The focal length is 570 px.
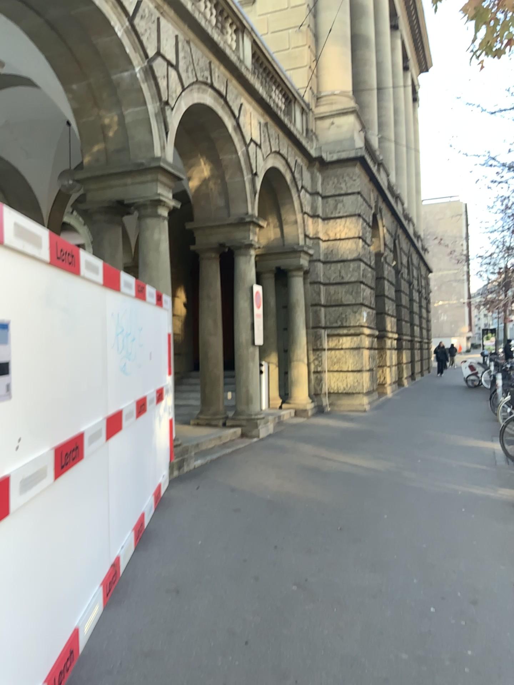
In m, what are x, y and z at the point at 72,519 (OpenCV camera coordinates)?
(-0.92, 0.93, 2.88)

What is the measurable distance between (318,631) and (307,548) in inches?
45.9

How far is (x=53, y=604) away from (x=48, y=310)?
132cm

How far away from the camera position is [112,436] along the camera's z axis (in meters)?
3.78

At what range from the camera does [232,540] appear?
4.43 m

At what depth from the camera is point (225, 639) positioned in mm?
3010

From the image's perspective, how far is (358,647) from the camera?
9.63ft

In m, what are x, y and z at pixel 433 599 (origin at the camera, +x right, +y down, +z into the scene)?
(1.07, 1.59, 3.45)

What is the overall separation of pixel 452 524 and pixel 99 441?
9.92ft

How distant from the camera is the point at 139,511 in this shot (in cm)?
474

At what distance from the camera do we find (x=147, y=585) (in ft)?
12.0

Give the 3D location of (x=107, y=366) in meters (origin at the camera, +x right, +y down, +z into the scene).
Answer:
(-0.94, 0.20, 3.62)

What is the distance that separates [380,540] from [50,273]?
3.21 m

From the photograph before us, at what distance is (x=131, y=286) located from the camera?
4.72 m

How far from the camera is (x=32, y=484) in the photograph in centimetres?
233

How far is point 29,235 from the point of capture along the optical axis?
7.42 feet
